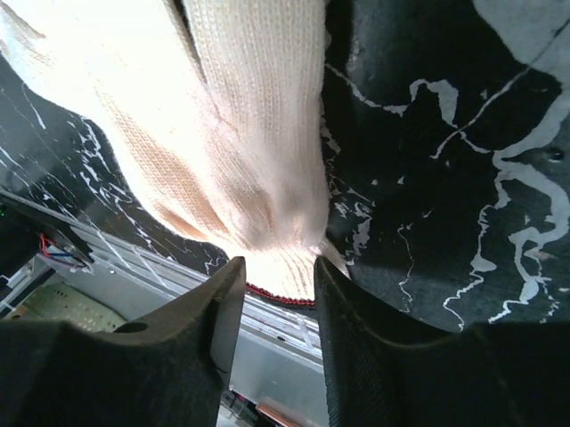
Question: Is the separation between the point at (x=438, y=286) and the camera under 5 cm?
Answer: No.

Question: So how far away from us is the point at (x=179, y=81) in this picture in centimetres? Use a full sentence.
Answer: Measured from the camera, the point at (x=179, y=81) is 9.8 cm away.

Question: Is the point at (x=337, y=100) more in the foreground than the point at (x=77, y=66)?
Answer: Yes.

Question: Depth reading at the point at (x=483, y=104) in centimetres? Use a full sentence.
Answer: From the lens, the point at (x=483, y=104) is about 7.3 cm away.

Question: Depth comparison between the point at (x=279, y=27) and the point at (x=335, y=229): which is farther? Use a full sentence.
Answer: Of the point at (x=279, y=27) and the point at (x=335, y=229), the one farther from the camera is the point at (x=335, y=229).

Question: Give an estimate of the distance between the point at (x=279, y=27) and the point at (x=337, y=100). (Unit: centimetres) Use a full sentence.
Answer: A string stretched from the point at (x=279, y=27) to the point at (x=337, y=100) would measure 2.4 cm.

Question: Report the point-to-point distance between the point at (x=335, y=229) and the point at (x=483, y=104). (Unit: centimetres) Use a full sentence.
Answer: In the real scene, the point at (x=335, y=229) and the point at (x=483, y=104) are separated by 7.1 cm, point to point.

